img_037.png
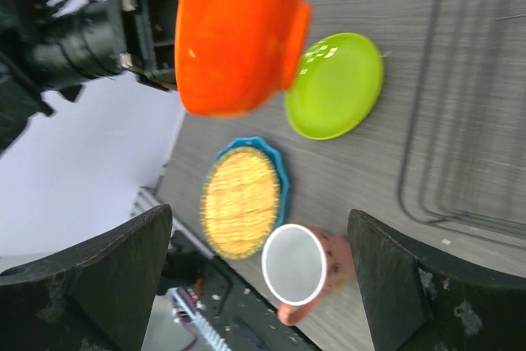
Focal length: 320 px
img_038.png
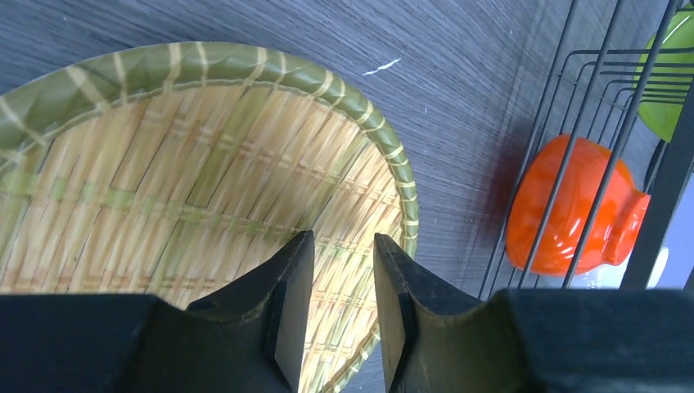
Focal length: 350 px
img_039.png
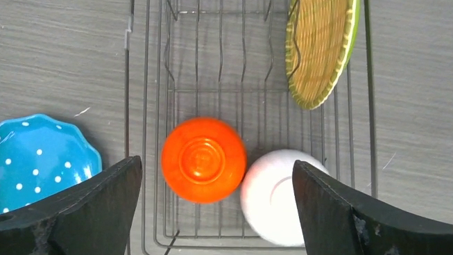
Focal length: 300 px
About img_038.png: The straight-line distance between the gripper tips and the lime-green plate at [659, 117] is 36.2 cm.
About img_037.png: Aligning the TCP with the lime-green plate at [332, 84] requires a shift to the right.
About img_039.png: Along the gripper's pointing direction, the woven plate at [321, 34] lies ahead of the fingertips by 19.4 cm.
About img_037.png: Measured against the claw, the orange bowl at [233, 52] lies left.
